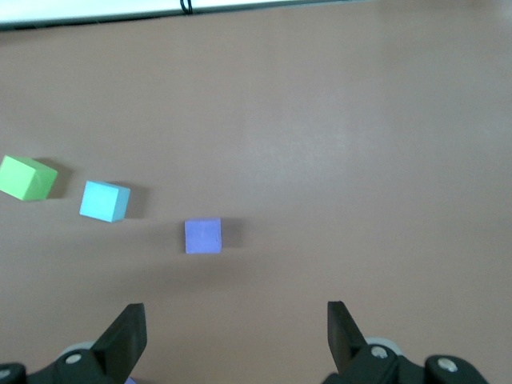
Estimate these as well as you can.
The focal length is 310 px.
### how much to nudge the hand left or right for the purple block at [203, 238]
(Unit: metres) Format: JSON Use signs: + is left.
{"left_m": 0.08}

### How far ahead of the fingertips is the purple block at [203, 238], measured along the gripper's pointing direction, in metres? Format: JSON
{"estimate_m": 0.39}

